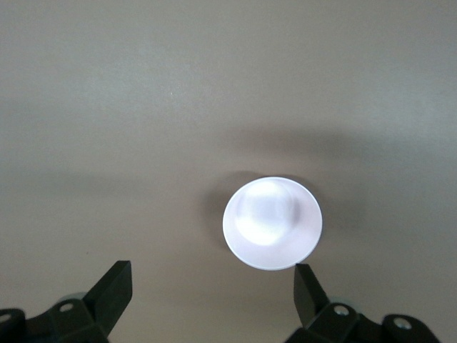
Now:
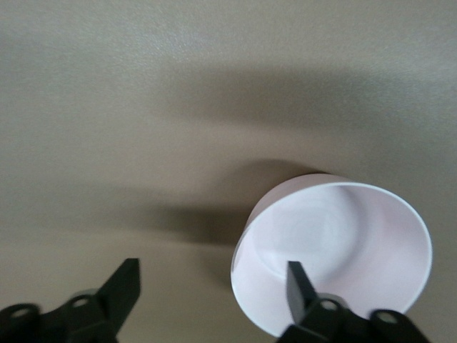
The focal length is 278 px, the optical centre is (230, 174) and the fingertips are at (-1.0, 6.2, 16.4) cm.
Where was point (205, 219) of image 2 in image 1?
[209, 201]
